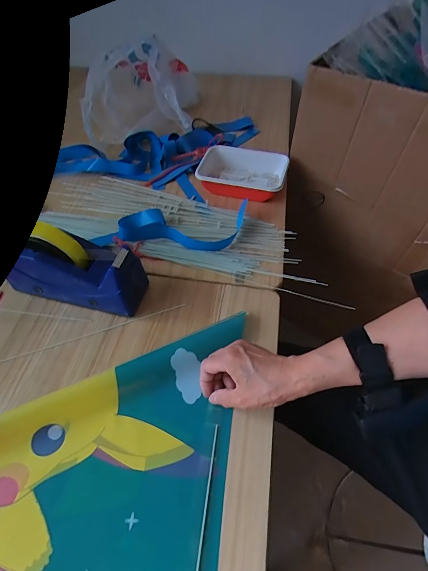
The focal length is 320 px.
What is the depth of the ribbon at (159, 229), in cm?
55.5
